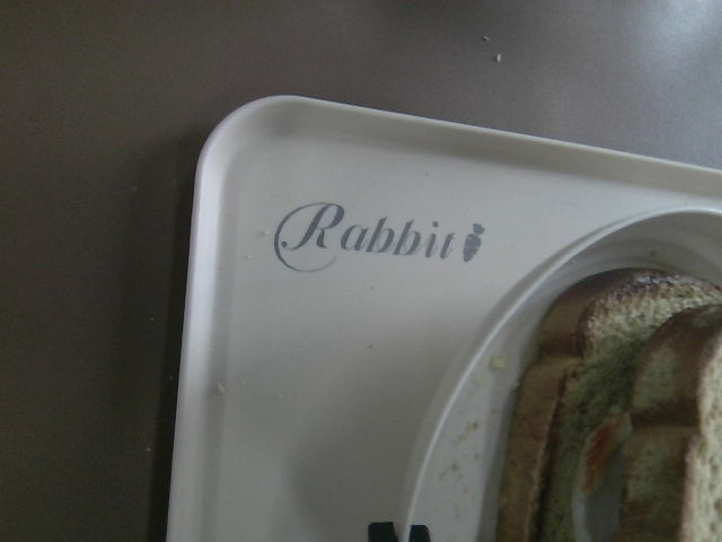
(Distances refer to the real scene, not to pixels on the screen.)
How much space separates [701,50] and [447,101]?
0.493 feet

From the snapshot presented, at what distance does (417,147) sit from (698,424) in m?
0.136

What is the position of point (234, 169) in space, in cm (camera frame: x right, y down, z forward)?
(-4.7, -3.8, 19.3)

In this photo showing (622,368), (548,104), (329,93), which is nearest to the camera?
(622,368)

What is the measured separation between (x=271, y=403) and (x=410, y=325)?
0.199 feet

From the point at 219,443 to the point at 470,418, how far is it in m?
0.087

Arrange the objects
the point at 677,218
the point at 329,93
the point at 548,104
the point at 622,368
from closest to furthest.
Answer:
the point at 622,368
the point at 677,218
the point at 329,93
the point at 548,104

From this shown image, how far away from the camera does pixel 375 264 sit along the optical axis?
0.675 ft

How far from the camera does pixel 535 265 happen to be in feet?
0.740

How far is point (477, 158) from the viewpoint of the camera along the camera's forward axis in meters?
0.222

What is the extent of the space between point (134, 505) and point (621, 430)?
15.7cm

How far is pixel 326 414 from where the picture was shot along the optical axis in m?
0.195

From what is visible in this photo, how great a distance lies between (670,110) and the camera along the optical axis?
0.843 feet

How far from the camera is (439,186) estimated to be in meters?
0.216

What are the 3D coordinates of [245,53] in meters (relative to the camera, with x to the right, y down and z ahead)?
(-0.044, -0.084, 0.200)

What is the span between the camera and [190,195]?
19.0 cm

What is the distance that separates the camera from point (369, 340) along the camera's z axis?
202 mm

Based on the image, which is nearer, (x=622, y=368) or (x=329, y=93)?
(x=622, y=368)

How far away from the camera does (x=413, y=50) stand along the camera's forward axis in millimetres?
220

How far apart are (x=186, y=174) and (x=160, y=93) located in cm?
3.1

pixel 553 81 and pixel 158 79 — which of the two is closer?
pixel 158 79

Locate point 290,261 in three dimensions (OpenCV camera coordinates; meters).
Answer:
(-0.027, -0.005, 0.196)

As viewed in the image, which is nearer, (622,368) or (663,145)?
(622,368)
